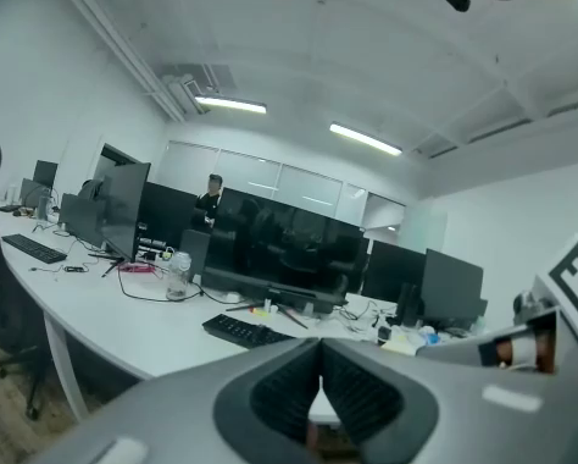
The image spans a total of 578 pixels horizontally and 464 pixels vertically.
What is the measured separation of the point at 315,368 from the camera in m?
0.093

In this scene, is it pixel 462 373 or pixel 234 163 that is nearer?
pixel 462 373

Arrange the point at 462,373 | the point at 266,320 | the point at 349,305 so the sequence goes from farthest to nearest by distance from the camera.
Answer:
the point at 349,305 → the point at 266,320 → the point at 462,373

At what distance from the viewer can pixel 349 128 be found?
245.2 centimetres

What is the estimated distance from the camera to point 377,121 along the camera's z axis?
2802 millimetres

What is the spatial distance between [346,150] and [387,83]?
140.2cm

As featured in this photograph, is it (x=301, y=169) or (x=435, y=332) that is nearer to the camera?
(x=435, y=332)

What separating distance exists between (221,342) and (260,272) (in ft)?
1.048

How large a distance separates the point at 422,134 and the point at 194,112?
170.66 inches

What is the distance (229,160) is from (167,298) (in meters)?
3.118

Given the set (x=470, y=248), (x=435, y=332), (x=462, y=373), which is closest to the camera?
(x=462, y=373)

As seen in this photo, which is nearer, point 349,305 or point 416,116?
point 349,305

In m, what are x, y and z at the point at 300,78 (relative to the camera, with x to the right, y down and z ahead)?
(0.112, -2.447, 2.502)

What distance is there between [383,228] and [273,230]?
3.222 m

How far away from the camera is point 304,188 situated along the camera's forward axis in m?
3.264

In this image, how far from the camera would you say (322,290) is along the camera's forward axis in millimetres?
741

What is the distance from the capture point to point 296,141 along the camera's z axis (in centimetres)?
324.9

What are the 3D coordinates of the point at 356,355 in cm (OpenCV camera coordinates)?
(3.2, 6.0, 7.4)

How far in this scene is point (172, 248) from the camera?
1.179m

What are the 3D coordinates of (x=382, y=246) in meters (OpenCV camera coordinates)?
(0.589, 0.084, 1.068)

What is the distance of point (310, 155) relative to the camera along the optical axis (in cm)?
325.2

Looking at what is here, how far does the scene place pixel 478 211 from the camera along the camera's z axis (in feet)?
5.889

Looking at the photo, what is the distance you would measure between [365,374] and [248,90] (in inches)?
160.26
